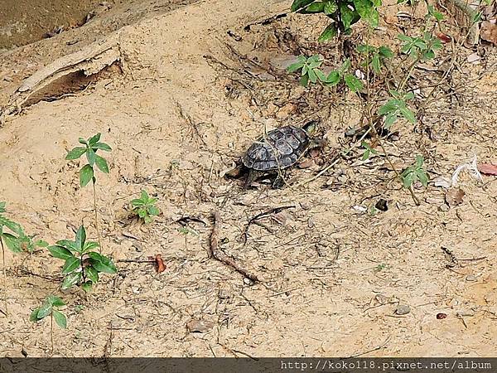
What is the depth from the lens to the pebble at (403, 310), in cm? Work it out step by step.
Edge pixels: (395, 309), (410, 309)
True size parallel to the image plane ≈ 7.6 cm
Size in the image = 410 - 395 = 15 px
Focal length ≈ 700 px
Depth = focal length × true size / size in the image = 700 × 7.6 / 15 = 354.7 cm
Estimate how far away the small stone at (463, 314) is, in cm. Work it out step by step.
Edge pixels: (456, 314), (473, 313)
True size parallel to the image plane ≈ 8.2 cm
Size in the image = √((473 - 456)² + (314 - 313)²) = 17 px
Depth = focal length × true size / size in the image = 700 × 8.2 / 17 = 337.6 cm
